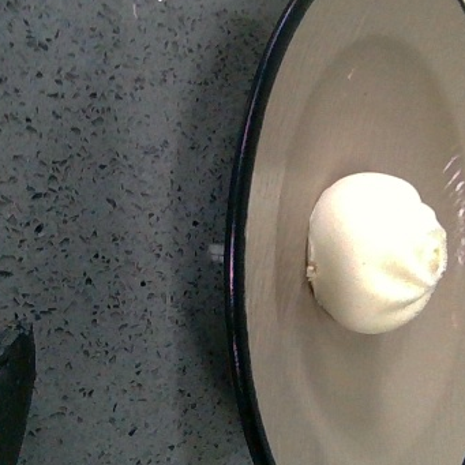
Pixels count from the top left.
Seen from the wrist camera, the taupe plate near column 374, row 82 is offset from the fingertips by 0.062m to the right.
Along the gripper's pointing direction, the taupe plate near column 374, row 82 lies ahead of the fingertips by 0.142m.
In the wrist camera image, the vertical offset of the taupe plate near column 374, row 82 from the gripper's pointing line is 0.007m up.
